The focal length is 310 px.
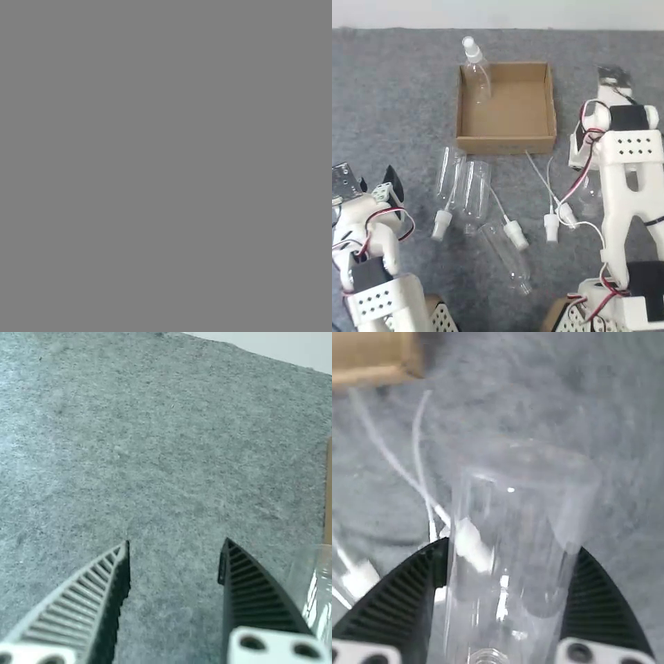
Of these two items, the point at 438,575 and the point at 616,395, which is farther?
the point at 616,395

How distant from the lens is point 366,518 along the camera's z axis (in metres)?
0.23

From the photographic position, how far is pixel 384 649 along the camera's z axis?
2.96 inches

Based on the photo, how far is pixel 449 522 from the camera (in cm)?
22.9

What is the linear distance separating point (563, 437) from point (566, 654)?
0.16 meters

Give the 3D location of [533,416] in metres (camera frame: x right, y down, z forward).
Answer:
(0.023, -0.055, 0.209)

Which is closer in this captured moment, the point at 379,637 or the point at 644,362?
the point at 379,637

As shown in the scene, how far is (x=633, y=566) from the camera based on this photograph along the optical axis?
0.774 feet

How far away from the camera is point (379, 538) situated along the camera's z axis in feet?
0.76

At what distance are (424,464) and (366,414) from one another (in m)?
0.05

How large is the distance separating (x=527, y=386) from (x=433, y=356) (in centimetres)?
6.4

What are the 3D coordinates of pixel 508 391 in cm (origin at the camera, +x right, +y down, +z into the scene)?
(0.7, -7.0, 20.5)

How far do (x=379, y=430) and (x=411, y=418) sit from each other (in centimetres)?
2.5

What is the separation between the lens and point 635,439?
21.1cm

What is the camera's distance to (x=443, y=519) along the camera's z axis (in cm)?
22.8

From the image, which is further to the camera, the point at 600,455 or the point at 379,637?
the point at 600,455

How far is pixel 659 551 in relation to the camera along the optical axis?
232mm

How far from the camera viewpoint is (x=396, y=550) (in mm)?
235

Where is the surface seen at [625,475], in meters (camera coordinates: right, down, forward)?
(0.087, -0.015, 0.217)

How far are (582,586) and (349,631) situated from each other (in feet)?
0.23

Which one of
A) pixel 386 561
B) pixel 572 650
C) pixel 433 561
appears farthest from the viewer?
pixel 386 561

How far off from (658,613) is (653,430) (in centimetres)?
13.9

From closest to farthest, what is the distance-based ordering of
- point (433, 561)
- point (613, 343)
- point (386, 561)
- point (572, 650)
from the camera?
point (572, 650), point (433, 561), point (613, 343), point (386, 561)
